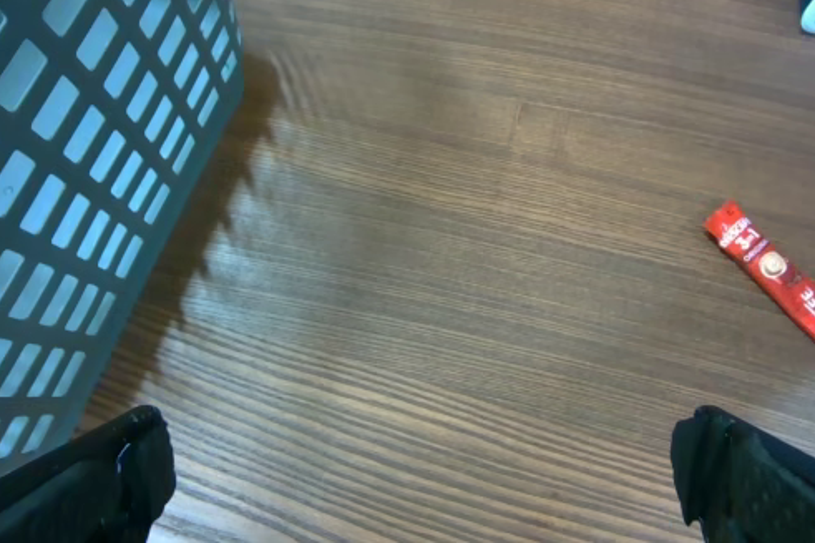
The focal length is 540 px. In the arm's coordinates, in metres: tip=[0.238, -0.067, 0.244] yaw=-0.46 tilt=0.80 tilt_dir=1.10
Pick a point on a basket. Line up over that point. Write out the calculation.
Basket: pixel (70, 42)
Spot straight below the gripper: (424, 437)
Gap right in the image ~ -0.147 m
Gap up in the image ~ 0.150 m
Image right, in the arm's axes = (cos(yaw), sin(yaw)) = (cos(-0.46), sin(-0.46)) = (0.896, -0.444)
Image up, in the arm's axes = (-sin(yaw), cos(yaw)) = (0.444, 0.896)
Move = gap right * image right + gap up * image up = -0.147 * (0.896, -0.444) + 0.150 * (0.444, 0.896) = (-0.065, 0.200) m
New position = tip + move = (0.238, -0.067) + (-0.065, 0.200) = (0.173, 0.133) m
Length of the move = sqrt((-0.065)**2 + 0.200**2) = 0.210 m
Already lined up (within 0.02 m)? 0.210 >= 0.02, so no
